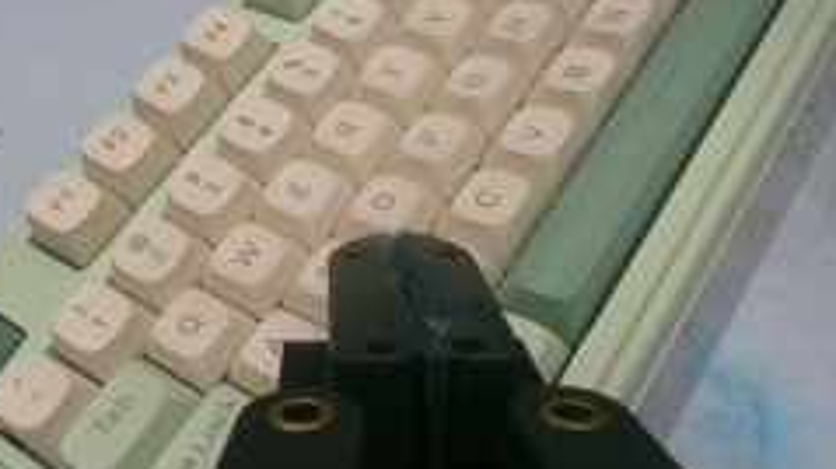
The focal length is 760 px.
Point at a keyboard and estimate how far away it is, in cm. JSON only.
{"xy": [515, 92], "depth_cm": 16.6}
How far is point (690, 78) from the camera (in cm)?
15.5
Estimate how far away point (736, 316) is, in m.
0.158
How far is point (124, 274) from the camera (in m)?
0.159
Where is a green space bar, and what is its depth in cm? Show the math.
Location: (561, 278)
Edges: (626, 98), (698, 142)
Size in pixels = sqrt((698 - 626)**2 + (142 - 98)**2) = 84 px
Physical size ~ 1.7 cm
Distance = focal length * physical size / size in pixels = 760 * 1.7 / 84 = 15.4 cm
